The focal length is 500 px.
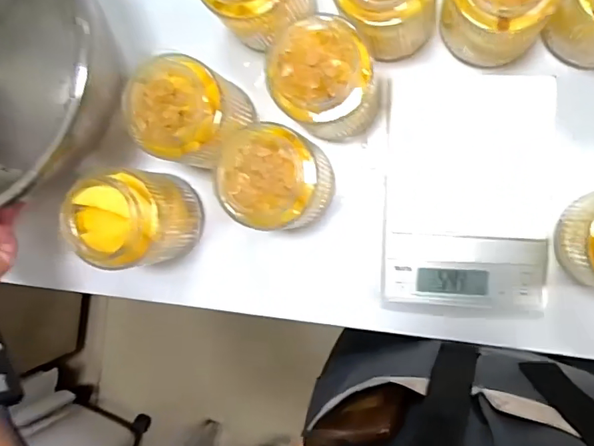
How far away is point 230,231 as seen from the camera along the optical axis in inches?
20.44

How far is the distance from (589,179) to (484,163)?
0.096 m

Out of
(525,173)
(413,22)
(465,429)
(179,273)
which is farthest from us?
(179,273)

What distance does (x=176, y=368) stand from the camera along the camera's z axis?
1.562 metres

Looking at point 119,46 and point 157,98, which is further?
point 119,46

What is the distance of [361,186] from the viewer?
479 millimetres

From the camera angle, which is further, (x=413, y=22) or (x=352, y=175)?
(x=352, y=175)

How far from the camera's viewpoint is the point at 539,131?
441 mm

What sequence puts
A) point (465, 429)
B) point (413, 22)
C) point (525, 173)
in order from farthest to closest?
point (525, 173), point (413, 22), point (465, 429)

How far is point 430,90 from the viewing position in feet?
1.479

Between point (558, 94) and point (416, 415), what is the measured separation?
0.313 m

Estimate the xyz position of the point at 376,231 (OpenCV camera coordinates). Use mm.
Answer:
(76, 8, 472)

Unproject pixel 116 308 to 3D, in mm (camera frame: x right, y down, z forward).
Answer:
(-526, 251, 1534)

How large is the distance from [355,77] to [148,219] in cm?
20.7

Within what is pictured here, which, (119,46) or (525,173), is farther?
(119,46)

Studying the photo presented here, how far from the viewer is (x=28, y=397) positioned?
127.6 cm

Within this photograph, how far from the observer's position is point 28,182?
1.417 feet

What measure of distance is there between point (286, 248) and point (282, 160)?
0.140 m

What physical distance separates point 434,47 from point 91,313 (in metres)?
1.327

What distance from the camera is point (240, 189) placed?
1.336 feet

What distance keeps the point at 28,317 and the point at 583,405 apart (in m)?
1.189

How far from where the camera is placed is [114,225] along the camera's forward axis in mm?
464

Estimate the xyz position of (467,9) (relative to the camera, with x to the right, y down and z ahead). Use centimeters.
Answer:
(13.1, -16.3, 37.4)
